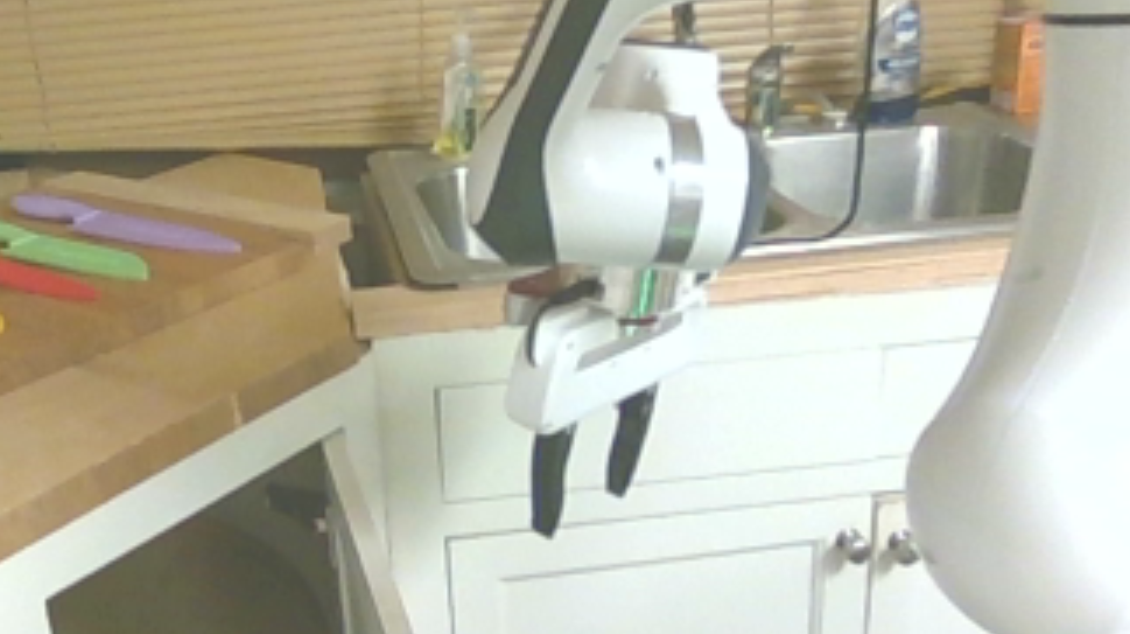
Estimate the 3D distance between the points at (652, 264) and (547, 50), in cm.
16.0
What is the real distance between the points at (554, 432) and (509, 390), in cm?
5.2
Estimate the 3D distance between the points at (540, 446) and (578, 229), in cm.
21.4
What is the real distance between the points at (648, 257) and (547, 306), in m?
0.096
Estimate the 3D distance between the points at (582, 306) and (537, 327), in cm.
4.9
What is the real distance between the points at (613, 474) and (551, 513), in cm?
9.0
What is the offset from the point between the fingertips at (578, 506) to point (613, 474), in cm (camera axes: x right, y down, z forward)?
3.0, -2.1, 2.3
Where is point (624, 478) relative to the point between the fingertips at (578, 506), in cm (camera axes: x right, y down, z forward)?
3.7, -1.9, 1.6
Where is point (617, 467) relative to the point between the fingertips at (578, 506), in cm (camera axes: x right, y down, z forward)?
3.2, -2.7, 1.9
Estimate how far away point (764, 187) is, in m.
0.817
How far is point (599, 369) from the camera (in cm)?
94.7
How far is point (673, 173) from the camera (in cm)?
79.9
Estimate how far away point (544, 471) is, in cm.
97.5
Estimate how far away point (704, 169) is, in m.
0.801
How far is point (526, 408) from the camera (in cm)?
91.4
